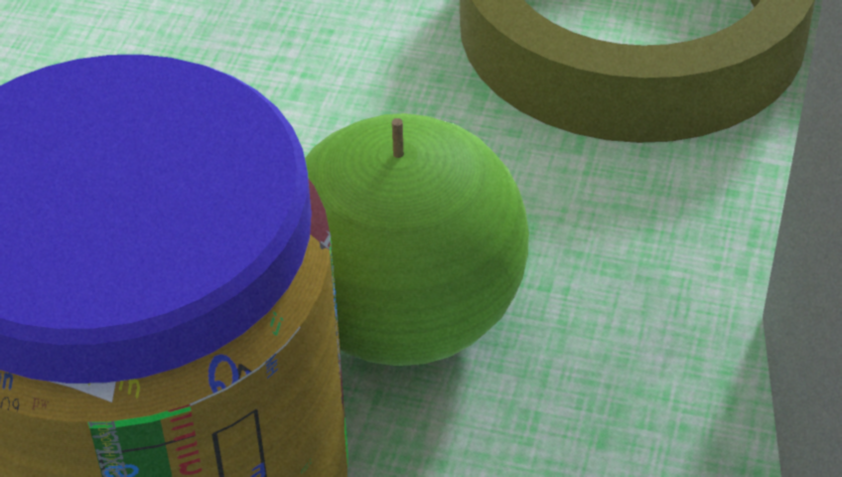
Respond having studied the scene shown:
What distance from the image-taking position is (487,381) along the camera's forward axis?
0.424m

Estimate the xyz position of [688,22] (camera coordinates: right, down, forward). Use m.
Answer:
(0.080, -0.064, 0.517)

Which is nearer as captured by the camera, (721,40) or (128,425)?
(128,425)

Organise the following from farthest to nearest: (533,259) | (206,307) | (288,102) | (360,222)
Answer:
(288,102) → (533,259) → (360,222) → (206,307)

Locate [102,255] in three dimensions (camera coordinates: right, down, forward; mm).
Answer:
(-59, 3, 319)

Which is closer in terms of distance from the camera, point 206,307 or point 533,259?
point 206,307

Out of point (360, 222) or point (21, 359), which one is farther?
point (360, 222)

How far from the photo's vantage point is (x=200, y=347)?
31.6cm

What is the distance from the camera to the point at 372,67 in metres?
0.505

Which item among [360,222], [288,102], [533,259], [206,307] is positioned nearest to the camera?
[206,307]

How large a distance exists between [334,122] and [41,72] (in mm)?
145

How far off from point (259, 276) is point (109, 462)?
47mm

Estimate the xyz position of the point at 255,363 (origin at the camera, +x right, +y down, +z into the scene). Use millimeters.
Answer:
(-31, 23, 325)

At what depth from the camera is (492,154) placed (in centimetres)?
41.2

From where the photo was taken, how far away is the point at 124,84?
13.82 inches

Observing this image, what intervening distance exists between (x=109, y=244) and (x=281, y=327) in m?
0.036

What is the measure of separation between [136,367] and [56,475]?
0.034 metres

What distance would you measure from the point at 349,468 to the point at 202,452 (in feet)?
0.265

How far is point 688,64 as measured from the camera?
18.39 inches

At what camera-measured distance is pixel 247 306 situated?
319mm

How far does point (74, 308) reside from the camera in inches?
12.20

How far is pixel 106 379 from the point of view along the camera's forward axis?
0.314 meters

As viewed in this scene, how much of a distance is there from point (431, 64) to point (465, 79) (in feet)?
0.039
